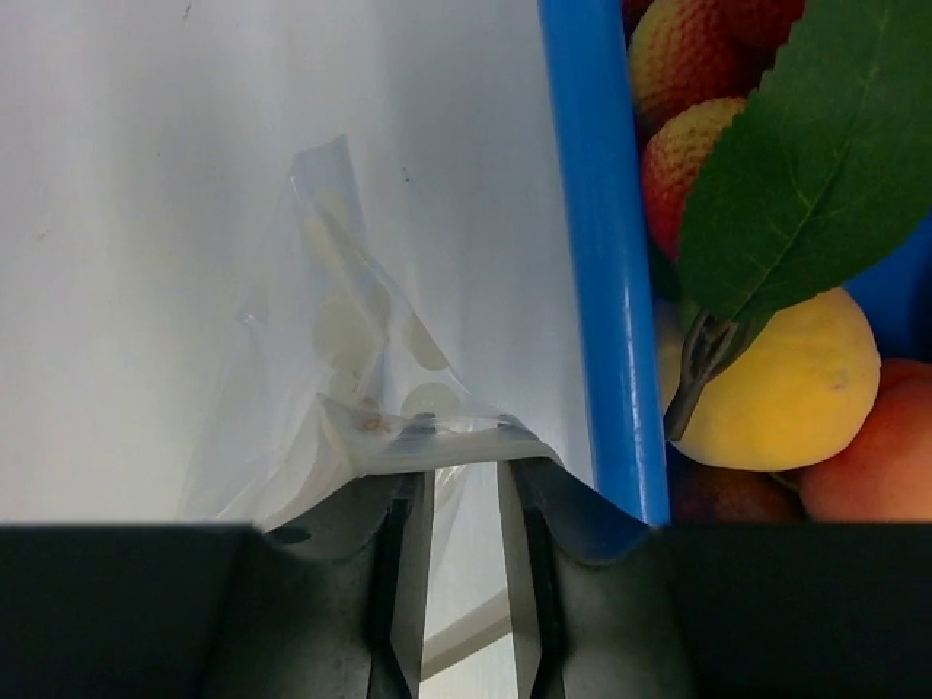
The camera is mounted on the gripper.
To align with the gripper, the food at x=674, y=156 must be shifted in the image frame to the left.
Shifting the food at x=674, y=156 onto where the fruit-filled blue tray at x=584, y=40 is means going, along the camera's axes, 0.7 inches left, 1.1 inches up and 0.3 inches forward.
